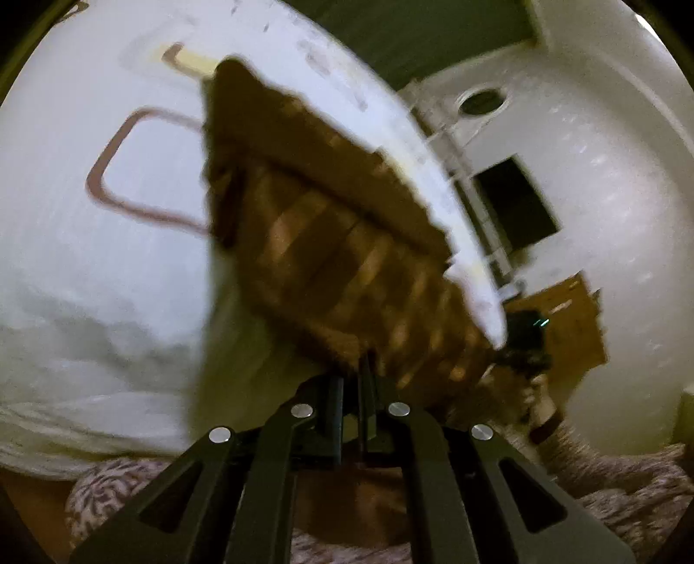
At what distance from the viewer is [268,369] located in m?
0.158

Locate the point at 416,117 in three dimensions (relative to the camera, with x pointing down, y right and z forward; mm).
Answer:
(-1822, 709, 2326)

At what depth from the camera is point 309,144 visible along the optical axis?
220 mm

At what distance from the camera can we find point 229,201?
0.150 metres

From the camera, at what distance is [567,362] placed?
1218 millimetres

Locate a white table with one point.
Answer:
[109, 260]

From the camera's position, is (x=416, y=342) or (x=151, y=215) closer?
(x=151, y=215)

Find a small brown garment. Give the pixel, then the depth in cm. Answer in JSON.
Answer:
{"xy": [330, 225], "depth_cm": 19.7}

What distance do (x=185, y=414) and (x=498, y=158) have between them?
280.1 centimetres

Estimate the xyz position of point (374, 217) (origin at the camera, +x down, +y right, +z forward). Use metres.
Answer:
(-0.071, 0.024, 0.257)

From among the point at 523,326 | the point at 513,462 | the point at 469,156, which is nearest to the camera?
the point at 513,462

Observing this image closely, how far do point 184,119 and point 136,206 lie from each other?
9.4cm

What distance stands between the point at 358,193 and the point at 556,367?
1773 millimetres

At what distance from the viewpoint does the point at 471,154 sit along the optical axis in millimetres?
2215

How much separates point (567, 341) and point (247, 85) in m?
1.909

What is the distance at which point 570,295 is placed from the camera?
128.4 centimetres

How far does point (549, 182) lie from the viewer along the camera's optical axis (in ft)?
5.632

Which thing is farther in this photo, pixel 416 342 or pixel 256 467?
pixel 416 342

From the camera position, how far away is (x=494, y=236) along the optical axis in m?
1.774
